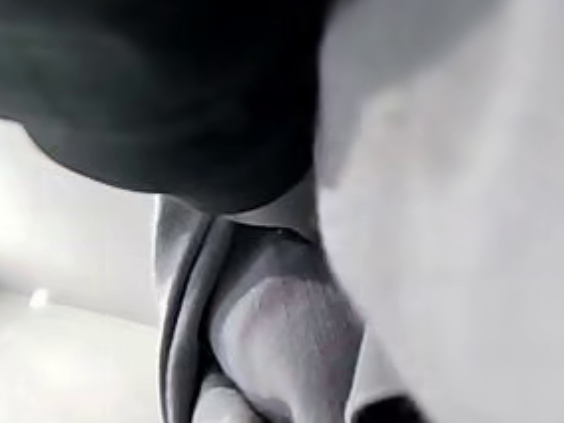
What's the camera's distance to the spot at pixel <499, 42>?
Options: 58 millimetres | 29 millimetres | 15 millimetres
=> 58 millimetres
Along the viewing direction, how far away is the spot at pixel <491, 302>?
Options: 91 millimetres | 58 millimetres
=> 58 millimetres
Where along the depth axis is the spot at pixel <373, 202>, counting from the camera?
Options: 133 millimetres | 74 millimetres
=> 74 millimetres
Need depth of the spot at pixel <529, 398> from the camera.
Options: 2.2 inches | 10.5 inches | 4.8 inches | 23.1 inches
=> 2.2 inches
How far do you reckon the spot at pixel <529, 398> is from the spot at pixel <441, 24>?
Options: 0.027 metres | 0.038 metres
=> 0.038 metres
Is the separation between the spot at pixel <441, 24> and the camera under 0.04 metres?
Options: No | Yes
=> No
